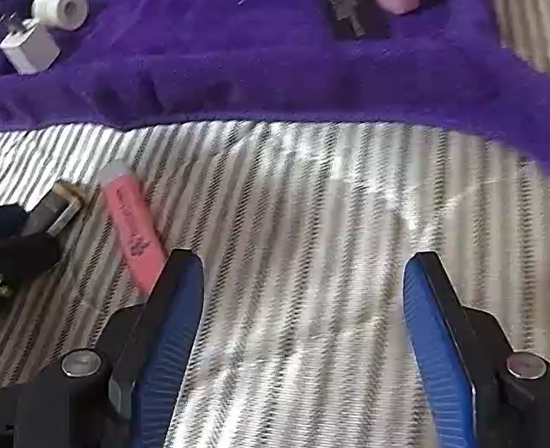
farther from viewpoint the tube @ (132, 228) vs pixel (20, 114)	pixel (20, 114)
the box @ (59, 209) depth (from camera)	9.2 inches
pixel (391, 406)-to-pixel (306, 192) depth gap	2.1 inches
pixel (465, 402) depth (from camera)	3.0 inches
